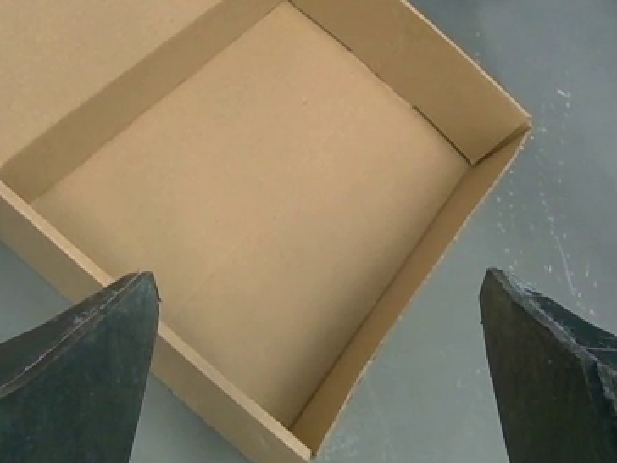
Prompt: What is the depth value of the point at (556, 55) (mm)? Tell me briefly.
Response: Maybe 555 millimetres.

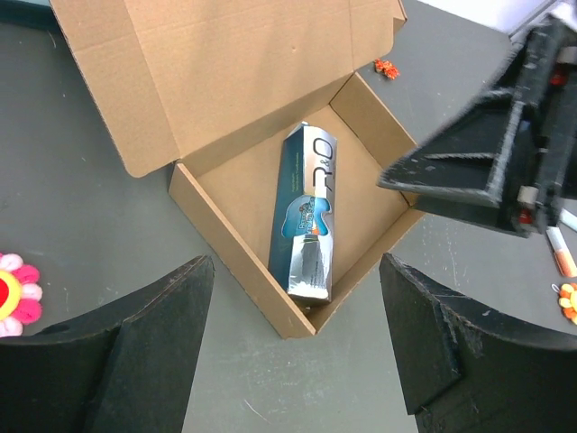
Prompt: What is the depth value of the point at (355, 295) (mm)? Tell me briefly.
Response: Maybe 391 millimetres.

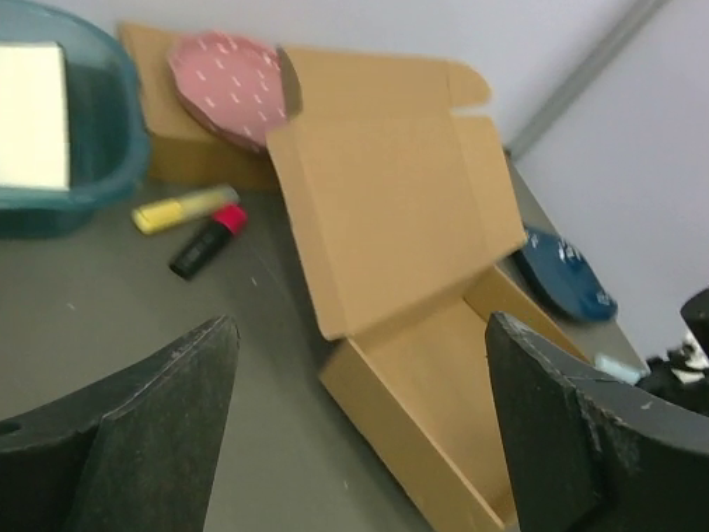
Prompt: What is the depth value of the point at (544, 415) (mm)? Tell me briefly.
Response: Maybe 102 millimetres.

